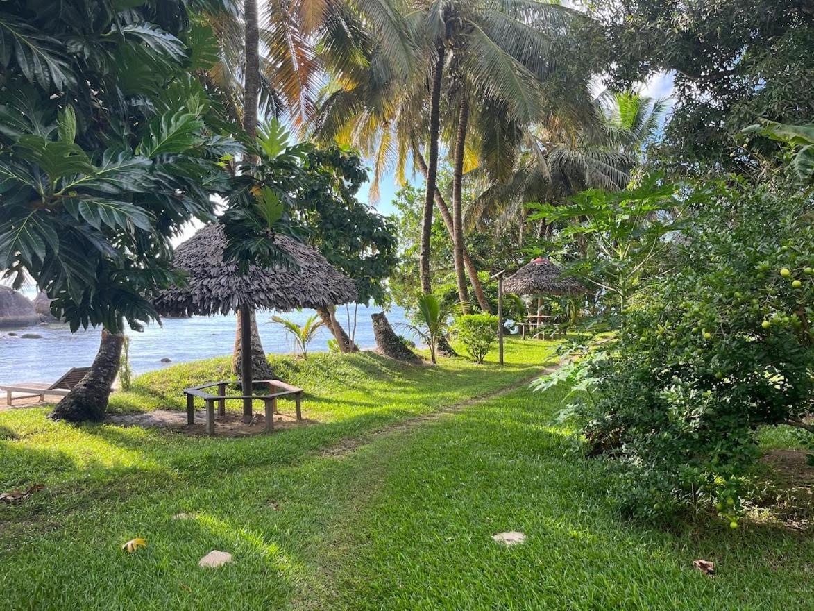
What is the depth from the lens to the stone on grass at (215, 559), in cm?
285.9
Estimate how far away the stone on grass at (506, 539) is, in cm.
292.0
